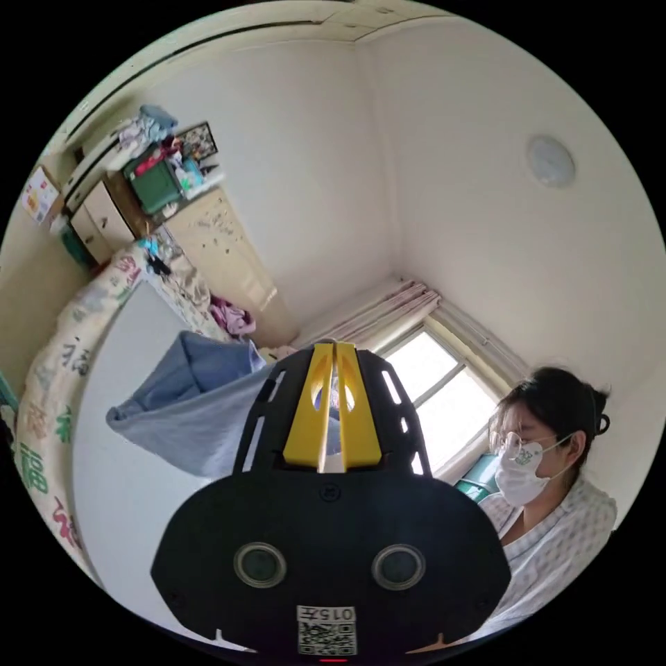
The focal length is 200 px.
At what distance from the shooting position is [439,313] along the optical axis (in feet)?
8.098

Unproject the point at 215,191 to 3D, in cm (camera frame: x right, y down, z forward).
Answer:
(-107.1, -132.7, 123.4)

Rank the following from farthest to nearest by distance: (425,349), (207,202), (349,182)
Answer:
(425,349), (349,182), (207,202)

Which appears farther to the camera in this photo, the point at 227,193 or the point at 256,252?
the point at 256,252

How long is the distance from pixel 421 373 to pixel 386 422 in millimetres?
2455

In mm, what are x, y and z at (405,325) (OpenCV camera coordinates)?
(902, -185, 2420)

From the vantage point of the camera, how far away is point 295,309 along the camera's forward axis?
2.498 meters

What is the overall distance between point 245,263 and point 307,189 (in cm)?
98.8

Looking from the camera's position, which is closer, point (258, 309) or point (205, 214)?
point (205, 214)

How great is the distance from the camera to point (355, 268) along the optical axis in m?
2.549

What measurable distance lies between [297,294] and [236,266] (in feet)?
2.717

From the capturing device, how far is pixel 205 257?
1.472 m

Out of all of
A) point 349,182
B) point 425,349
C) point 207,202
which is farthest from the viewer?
point 425,349

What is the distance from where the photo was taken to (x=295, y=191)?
5.220 ft

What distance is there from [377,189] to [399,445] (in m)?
2.681

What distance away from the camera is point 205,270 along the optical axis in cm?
153.0

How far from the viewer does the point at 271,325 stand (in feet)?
7.721

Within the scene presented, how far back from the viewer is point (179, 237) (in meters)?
1.239

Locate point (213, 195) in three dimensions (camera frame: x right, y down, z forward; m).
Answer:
(-1.088, -1.282, 1.247)

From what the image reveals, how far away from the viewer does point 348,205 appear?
1929 millimetres

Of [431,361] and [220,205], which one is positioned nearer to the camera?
[220,205]

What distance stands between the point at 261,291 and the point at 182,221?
3.623ft

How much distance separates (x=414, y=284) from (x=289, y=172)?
2.183 m
